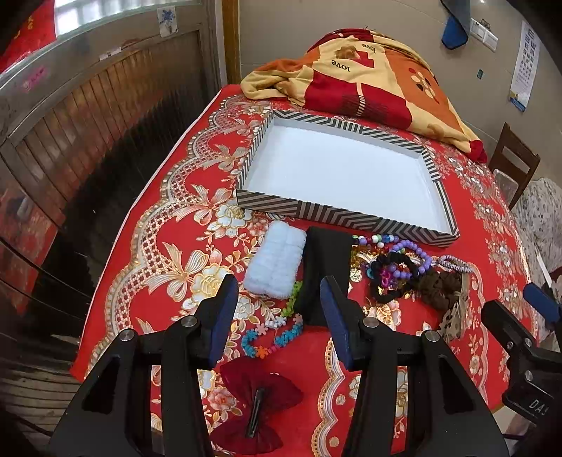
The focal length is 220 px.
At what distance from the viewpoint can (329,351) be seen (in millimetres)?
198

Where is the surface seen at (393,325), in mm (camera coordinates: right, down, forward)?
(135, 112, 211)

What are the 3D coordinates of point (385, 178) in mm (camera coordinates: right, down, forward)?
(188, -91, 338)

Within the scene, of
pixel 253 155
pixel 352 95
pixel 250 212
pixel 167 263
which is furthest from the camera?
pixel 352 95

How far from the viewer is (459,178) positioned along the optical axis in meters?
0.375

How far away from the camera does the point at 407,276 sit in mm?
227

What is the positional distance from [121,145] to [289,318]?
44.0 centimetres

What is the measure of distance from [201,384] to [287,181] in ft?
0.945

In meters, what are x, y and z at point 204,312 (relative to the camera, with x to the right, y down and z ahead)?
(-0.032, 0.035, 0.085)

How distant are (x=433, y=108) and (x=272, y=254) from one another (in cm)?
63.9

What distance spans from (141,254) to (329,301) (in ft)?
0.823

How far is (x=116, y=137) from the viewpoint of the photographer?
1.023ft

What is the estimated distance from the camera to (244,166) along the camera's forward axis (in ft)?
0.921

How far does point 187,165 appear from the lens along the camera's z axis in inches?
13.19

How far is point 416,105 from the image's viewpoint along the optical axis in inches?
16.89

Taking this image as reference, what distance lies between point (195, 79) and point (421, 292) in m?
0.766

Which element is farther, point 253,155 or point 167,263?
point 253,155

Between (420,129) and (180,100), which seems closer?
(420,129)

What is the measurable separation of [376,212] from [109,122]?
0.494m

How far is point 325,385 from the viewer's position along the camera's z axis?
0.582 ft

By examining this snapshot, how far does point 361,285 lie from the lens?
0.779ft

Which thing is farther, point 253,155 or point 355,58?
point 355,58

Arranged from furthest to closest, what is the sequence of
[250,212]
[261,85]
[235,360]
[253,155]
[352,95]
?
[261,85], [352,95], [253,155], [250,212], [235,360]
